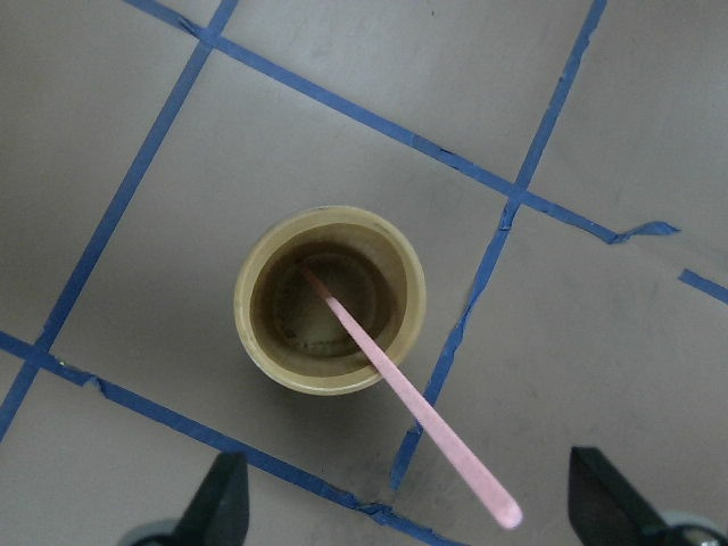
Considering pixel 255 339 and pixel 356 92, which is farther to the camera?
pixel 356 92

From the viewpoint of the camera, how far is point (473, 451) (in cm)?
35.4

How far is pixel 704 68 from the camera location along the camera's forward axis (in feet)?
1.311

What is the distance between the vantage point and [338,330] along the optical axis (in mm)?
343

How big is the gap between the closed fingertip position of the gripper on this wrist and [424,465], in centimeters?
20.4

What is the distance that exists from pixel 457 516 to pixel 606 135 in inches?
11.38

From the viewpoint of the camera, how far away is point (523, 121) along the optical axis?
0.379 metres

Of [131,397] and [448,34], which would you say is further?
[448,34]

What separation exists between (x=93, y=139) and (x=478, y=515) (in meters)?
0.357

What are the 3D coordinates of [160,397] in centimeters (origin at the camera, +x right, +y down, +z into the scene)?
(-13.4, 8.2, 33.5)

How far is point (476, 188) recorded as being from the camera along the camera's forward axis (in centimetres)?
37.1

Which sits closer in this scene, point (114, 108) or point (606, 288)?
point (114, 108)

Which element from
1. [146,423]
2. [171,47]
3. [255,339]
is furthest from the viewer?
[171,47]

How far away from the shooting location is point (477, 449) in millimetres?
354

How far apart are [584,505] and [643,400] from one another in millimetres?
273

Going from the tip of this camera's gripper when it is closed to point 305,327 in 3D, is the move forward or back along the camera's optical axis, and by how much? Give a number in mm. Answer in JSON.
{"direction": "forward", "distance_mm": 181}

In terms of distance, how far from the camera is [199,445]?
1.099ft

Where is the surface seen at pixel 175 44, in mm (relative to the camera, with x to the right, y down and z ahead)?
(-133, -153, 357)

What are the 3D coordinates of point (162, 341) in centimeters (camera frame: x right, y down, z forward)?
(-13.4, 4.6, 33.8)

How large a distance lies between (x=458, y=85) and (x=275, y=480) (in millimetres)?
298

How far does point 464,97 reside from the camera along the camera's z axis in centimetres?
37.6

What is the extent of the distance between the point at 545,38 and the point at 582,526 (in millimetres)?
353

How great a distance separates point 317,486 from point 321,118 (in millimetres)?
246

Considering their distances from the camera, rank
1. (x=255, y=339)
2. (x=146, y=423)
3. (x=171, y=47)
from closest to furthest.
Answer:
1. (x=255, y=339)
2. (x=146, y=423)
3. (x=171, y=47)

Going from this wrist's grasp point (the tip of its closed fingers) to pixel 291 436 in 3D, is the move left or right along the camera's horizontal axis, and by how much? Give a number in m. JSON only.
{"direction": "left", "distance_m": 0.062}

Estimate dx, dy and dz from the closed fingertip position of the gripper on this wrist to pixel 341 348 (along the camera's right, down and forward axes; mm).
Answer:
(-29, -9, 180)

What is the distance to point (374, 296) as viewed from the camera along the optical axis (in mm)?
339
